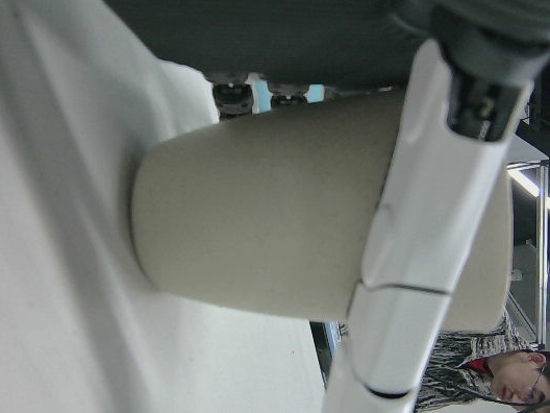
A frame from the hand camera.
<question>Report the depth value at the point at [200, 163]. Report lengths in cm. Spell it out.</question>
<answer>thirteen centimetres</answer>
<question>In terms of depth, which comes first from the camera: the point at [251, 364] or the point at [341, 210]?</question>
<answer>the point at [341, 210]</answer>
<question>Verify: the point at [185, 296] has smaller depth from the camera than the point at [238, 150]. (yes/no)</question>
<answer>no</answer>
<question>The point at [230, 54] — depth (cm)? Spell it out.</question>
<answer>ten centimetres</answer>
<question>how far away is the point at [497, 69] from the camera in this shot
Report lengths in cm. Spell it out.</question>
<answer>seven centimetres</answer>
